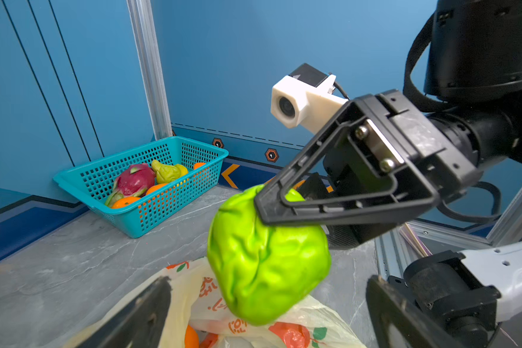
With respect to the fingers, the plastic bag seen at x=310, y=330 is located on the right.
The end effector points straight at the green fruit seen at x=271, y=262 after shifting 0.2 cm to the right and 1.2 cm up.
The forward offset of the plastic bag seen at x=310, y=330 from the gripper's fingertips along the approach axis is 6.5 cm.
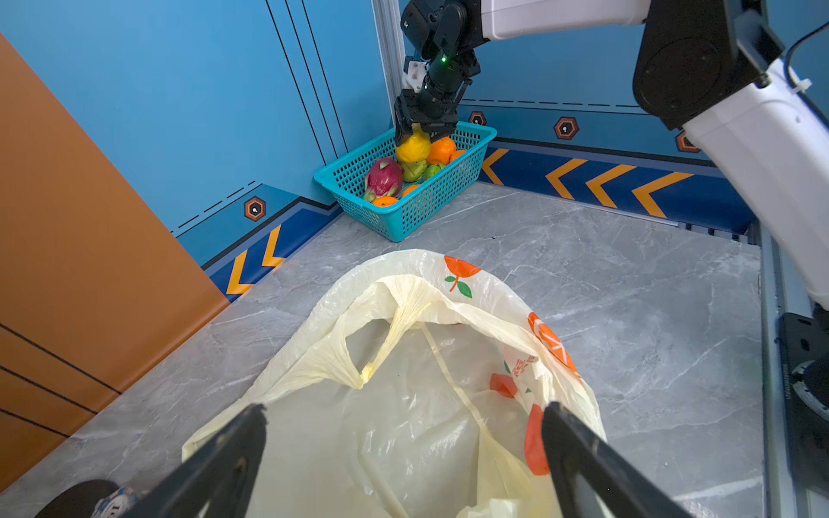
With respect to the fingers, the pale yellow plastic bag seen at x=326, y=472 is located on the left.
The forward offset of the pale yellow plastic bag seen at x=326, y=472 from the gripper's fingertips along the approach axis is 13.4 cm.
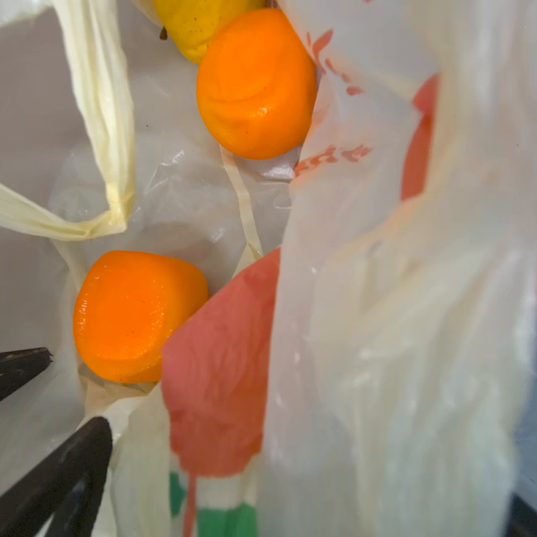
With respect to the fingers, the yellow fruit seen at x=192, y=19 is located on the left.
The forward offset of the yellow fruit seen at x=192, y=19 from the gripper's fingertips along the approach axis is 14.6 cm.
